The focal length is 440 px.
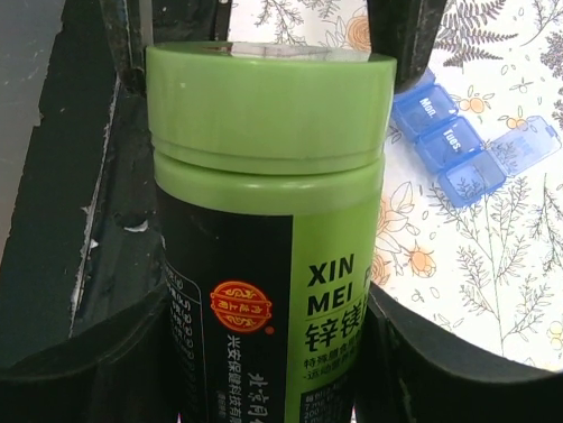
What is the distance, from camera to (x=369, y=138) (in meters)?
0.079

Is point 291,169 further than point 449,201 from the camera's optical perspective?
No

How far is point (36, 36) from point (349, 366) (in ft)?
1.173

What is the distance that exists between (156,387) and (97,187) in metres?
0.237

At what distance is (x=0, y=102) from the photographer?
32.2 cm

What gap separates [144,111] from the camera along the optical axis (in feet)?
1.074

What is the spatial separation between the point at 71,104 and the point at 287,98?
0.306 metres

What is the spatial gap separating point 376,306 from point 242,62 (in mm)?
68

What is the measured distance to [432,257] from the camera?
0.305 m

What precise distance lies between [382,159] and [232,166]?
3.2 cm

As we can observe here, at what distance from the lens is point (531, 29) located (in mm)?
363

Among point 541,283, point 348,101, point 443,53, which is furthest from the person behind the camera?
point 443,53

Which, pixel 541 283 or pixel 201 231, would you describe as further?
pixel 541 283

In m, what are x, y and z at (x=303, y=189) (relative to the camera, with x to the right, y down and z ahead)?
(0.004, -0.004, 0.076)

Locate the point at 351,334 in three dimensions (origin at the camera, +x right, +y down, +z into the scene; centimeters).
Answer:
(1.6, 2.8, 10.0)

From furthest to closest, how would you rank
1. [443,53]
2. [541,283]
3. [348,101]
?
[443,53]
[541,283]
[348,101]

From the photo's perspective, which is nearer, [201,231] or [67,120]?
[201,231]

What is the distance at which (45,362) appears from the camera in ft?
0.233

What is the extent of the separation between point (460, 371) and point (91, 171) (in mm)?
297

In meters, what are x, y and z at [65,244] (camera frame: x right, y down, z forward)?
(-0.147, 0.022, 0.294)

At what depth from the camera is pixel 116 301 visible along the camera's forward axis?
0.288m

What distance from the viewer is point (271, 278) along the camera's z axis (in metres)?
0.083

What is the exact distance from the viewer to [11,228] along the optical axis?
296 mm
